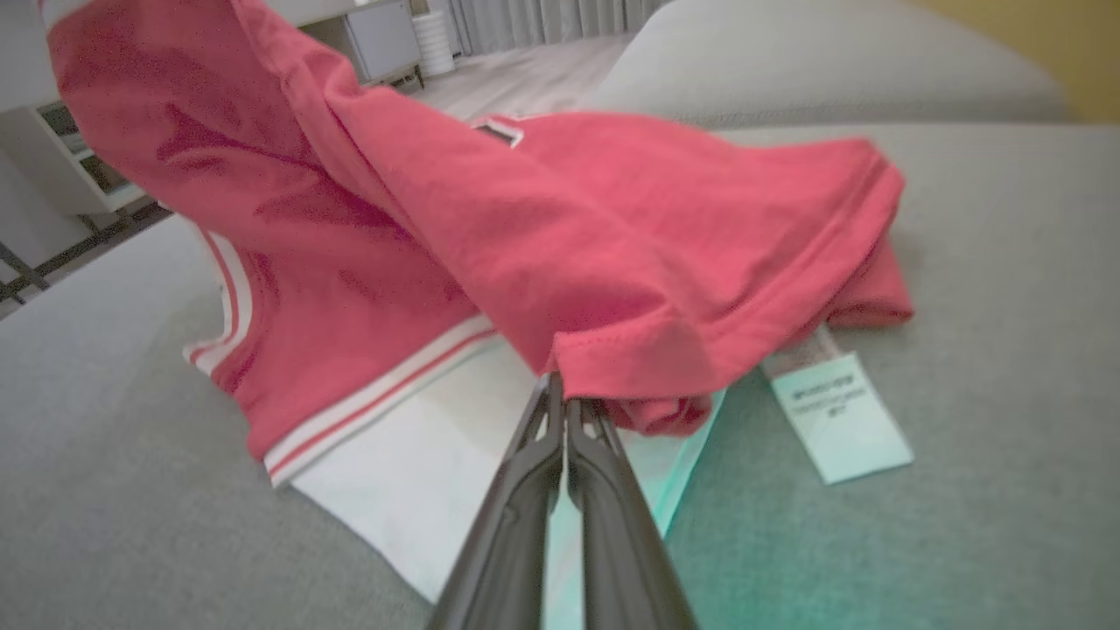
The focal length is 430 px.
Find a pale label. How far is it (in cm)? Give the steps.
Location: (840, 411)
Endpoints: (797, 344), (872, 473)
Span in the image = √((872 − 797)² + (473 − 344)²) = 149 px
True span ≈ 4.6 cm
Distance from the camera = focal length × true span ÷ span in the image = 430 × 4.6 ÷ 149 = 13.3 cm
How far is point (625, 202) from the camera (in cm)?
16.6
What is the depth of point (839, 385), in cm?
13.2
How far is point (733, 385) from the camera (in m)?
0.139
